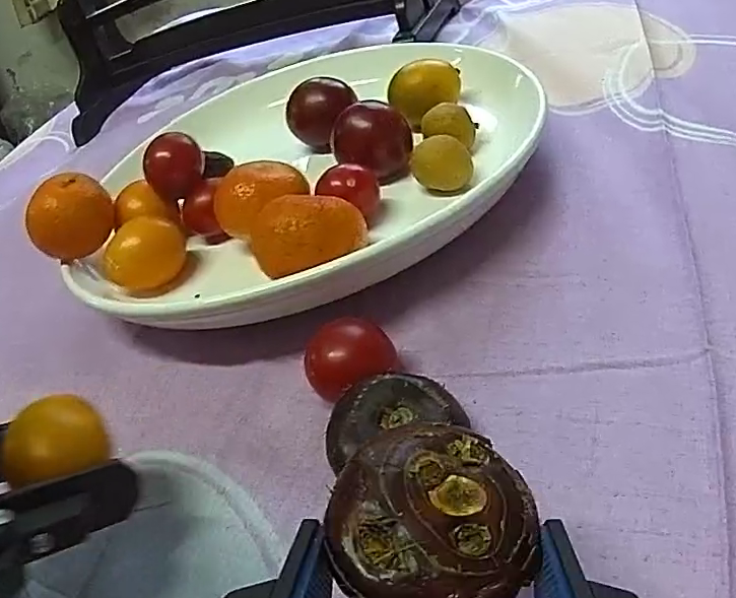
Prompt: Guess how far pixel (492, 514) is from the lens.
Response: about 10cm

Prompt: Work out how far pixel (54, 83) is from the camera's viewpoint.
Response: about 144cm

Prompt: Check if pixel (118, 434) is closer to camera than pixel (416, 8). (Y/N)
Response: Y

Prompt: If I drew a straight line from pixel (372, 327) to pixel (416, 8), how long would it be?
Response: about 34cm

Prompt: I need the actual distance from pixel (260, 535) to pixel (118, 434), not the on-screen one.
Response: about 9cm

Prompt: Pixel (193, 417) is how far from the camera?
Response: about 23cm

